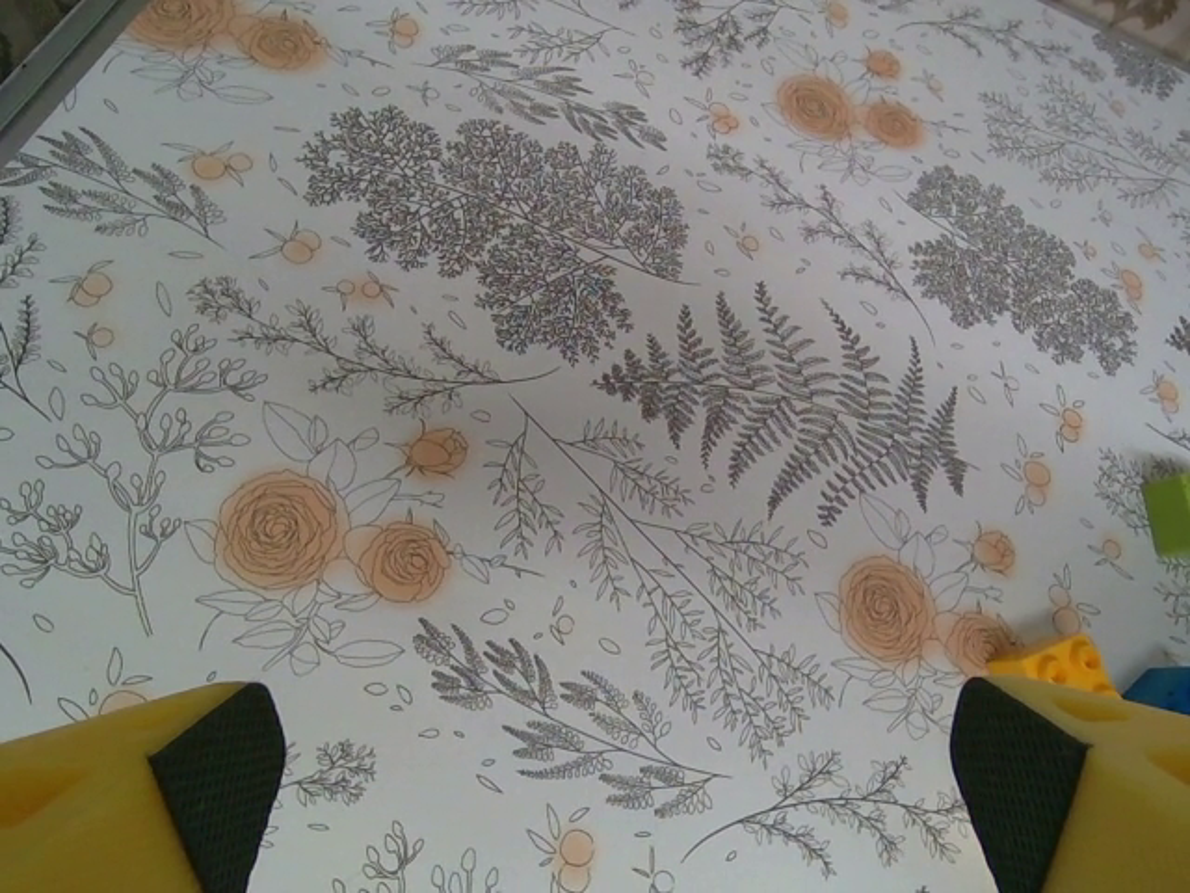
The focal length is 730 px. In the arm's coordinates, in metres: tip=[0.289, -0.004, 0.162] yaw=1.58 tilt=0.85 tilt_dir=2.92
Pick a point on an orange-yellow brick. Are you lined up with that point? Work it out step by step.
Orange-yellow brick: pixel (1068, 661)
Going straight down, the gripper lands at: (500, 724)
Error right in the picture ≈ 0.199 m
Error up in the picture ≈ 0.018 m
Picture right, in the arm's axes = (cos(yaw), sin(yaw)) = (cos(1.58), sin(1.58)) = (-0.009, 1.000)
Picture up, in the arm's axes = (-sin(yaw), cos(yaw)) = (-1.000, -0.009)
Move = error right × picture right + error up × picture up = 0.199 × (-0.009, 1.000) + 0.018 × (-1.000, -0.009) = (-0.020, 0.199) m
Goal = tip + move = (0.289, -0.004) + (-0.020, 0.199) = (0.269, 0.195) m
Length of the move = √((-0.020)² + 0.199²) = 0.200 m
Lined up (within 0.02 m)? 0.200 ≥ 0.02, so no
